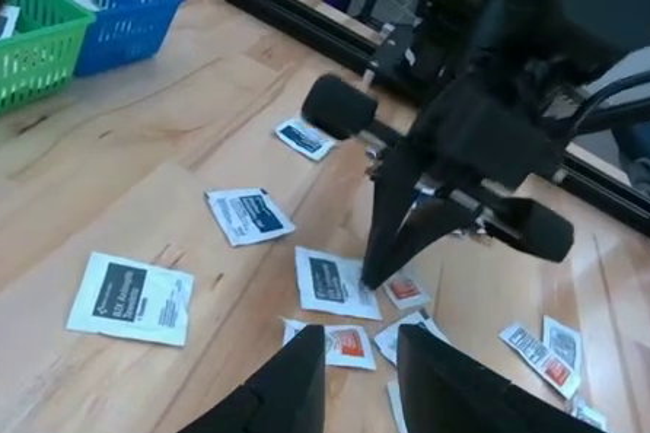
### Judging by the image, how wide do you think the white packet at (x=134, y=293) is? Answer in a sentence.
That'd be about 2.2 inches.

